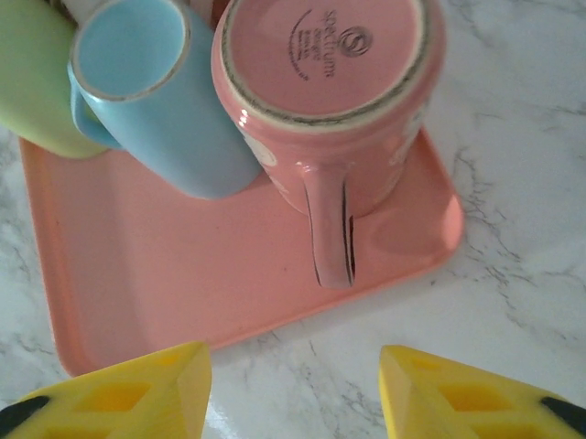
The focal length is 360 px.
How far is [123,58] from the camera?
155mm

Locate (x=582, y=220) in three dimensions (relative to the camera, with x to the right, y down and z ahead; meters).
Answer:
(0.171, -0.001, 0.210)

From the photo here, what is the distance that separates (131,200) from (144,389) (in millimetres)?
210

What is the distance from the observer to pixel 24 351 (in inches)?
9.70

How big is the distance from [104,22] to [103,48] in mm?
13

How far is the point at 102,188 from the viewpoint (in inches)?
10.24

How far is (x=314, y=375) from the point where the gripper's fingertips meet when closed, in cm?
13.5

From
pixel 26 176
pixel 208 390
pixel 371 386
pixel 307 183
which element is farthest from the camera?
pixel 26 176

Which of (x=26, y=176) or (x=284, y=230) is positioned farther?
(x=26, y=176)

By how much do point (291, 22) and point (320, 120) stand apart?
4.3 centimetres

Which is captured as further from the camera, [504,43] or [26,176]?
[26,176]

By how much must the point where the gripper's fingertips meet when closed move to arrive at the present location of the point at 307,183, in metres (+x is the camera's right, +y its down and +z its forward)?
(0.005, -0.051, 0.045)

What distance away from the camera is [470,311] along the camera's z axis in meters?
0.209

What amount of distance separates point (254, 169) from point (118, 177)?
104 mm

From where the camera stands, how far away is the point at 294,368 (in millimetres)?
218

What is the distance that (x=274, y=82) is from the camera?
12.6cm

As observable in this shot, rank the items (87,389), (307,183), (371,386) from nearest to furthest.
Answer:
(87,389), (307,183), (371,386)

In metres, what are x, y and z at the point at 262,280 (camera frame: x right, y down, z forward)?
(-0.019, 0.037, 0.229)

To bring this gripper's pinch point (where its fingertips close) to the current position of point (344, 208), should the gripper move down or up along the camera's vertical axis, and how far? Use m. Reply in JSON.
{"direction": "up", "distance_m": 0.042}

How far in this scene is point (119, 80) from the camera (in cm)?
15.2

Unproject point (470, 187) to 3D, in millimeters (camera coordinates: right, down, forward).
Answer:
(111, -22, 223)

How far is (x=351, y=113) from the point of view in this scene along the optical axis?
117 mm

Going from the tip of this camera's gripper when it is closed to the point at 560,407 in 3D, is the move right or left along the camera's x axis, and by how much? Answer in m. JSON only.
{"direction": "right", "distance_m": 0.045}

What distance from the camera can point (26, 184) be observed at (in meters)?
0.259

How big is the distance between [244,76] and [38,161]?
0.224m

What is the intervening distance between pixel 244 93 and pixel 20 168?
248mm

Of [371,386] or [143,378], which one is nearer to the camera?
[143,378]
